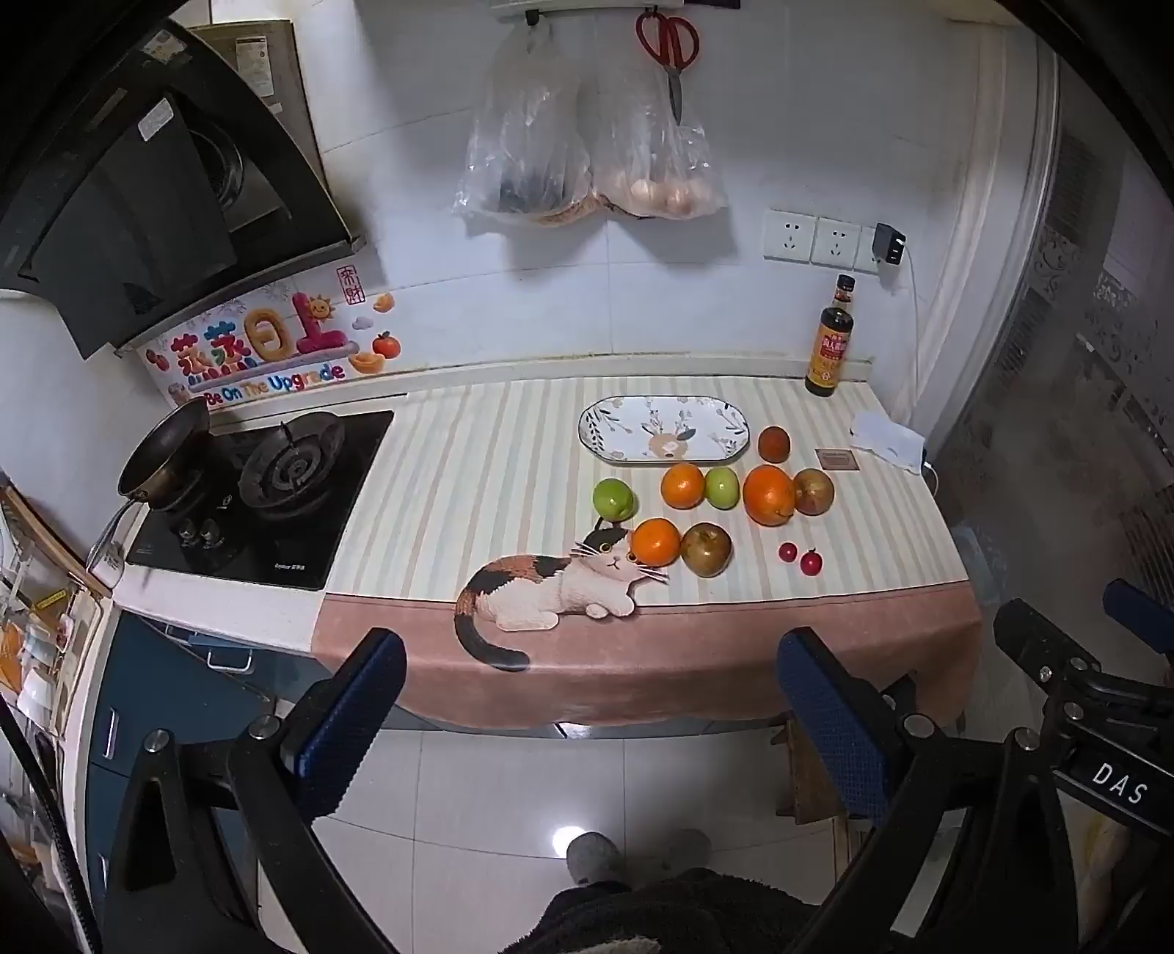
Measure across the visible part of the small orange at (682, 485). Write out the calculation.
Real span ≈ 6.4 cm
Edges: (682, 462), (682, 508)
Apparent span = 508 - 462 = 46 px
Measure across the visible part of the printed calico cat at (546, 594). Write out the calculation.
Real span ≈ 25.2 cm
Edges: (459, 641), (631, 551)
Apparent span = sqrt((631 - 459)^2 + (641 - 551)^2) = 194 px
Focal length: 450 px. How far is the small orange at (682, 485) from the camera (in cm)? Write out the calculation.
Depth = focal length * real span / apparent span = 450 * 6.4 / 46 = 62.6 cm
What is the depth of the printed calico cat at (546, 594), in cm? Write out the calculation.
Depth = focal length * real span / apparent span = 450 * 25.2 / 194 = 58.5 cm
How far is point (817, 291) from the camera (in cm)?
67.8
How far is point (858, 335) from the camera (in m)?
0.738
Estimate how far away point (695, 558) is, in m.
0.533
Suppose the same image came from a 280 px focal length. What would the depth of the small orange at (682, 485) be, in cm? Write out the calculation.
Depth = focal length * real span / apparent span = 280 * 6.4 / 46 = 39.0 cm
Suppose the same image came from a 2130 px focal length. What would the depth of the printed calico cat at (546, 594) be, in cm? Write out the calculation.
Depth = focal length * real span / apparent span = 2130 * 25.2 / 194 = 276.7 cm
